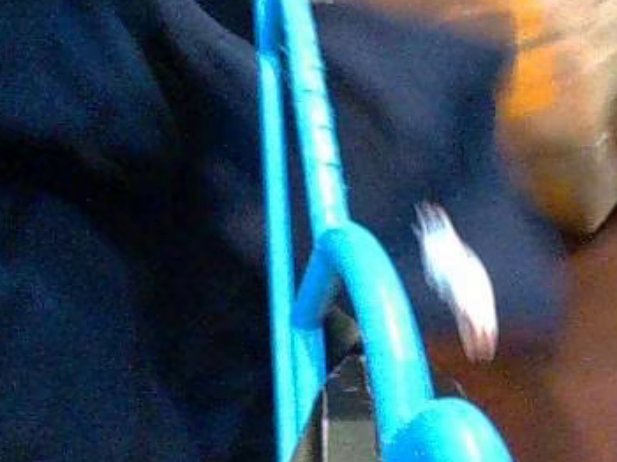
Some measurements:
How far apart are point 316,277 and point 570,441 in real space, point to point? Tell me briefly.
From point 316,277 to point 570,441 it is 24.2 cm.
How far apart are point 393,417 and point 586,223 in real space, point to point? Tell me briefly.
From point 393,417 to point 586,223 it is 40.0 cm.
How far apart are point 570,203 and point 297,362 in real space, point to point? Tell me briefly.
From point 570,203 to point 297,362 it is 34.1 cm.
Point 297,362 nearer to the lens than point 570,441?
yep
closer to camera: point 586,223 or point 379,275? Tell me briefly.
In the depth comparison of point 586,223 and point 379,275, the closer one is point 379,275.
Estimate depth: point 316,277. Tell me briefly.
In camera coordinates, point 316,277 has a depth of 11.3 cm.
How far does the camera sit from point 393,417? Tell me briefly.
Point 393,417 sits 6.9 cm from the camera.
